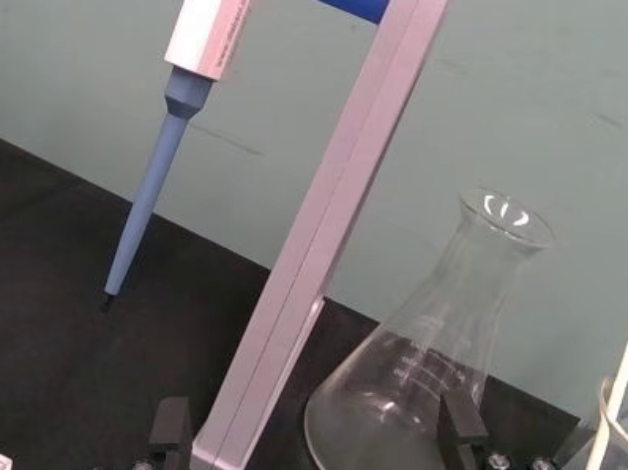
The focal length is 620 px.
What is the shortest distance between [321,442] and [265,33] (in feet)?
1.559

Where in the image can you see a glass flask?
(436,365)

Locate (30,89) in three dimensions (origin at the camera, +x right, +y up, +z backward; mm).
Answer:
(-366, 188, -771)

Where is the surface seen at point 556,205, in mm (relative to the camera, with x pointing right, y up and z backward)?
(242, 30, -636)

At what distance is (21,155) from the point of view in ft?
1.532

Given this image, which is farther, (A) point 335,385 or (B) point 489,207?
(A) point 335,385

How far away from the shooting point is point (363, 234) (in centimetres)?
70.1

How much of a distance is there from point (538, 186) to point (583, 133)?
0.216 feet

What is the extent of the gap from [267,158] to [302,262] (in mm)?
466

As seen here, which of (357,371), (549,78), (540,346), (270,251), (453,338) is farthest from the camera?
(270,251)

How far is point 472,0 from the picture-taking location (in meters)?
0.589

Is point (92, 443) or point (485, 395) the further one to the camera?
point (485, 395)

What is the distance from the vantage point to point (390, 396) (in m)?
0.276

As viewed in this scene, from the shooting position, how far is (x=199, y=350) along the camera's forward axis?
35.4 centimetres

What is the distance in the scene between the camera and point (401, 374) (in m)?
0.274

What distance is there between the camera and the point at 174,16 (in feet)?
2.235

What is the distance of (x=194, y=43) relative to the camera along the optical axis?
0.734 ft

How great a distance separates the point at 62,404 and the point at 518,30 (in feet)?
1.674
